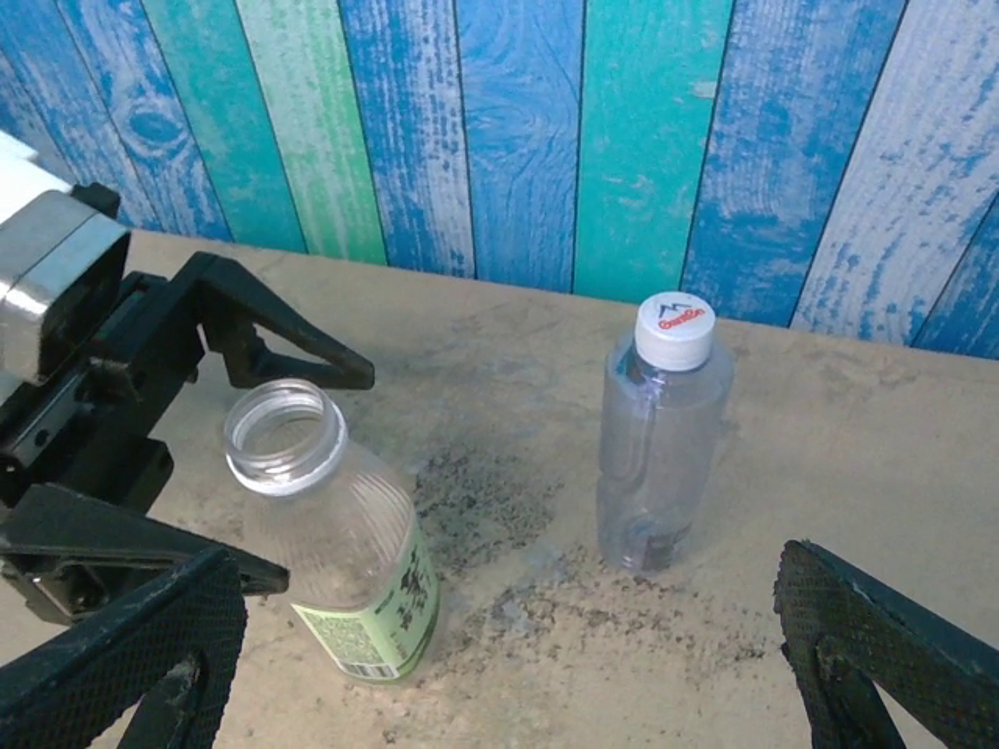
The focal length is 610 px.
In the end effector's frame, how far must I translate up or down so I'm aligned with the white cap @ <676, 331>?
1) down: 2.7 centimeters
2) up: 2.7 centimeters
1
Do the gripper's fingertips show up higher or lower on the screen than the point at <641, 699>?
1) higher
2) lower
1
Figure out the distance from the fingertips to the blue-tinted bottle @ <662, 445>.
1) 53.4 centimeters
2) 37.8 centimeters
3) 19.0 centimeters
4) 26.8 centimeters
3
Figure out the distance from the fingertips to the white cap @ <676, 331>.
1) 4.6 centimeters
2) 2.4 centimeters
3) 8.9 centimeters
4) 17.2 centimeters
4
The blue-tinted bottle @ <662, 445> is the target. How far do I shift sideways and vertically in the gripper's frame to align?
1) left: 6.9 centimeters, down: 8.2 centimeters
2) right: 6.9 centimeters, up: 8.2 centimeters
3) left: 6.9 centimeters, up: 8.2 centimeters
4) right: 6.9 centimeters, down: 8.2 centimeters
4
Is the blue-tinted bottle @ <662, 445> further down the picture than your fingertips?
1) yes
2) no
2
